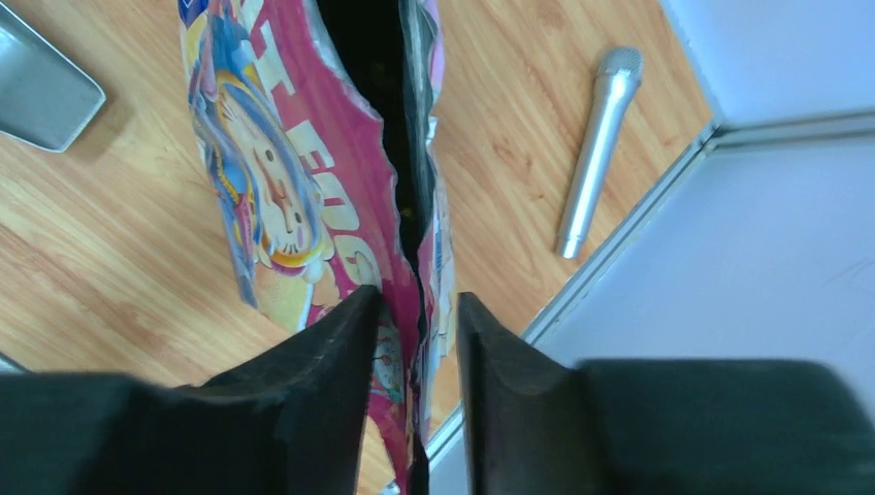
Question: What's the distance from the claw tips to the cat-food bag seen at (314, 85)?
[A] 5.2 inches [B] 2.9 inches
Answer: B

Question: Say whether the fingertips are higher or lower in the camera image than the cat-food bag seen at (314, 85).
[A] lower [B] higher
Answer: A

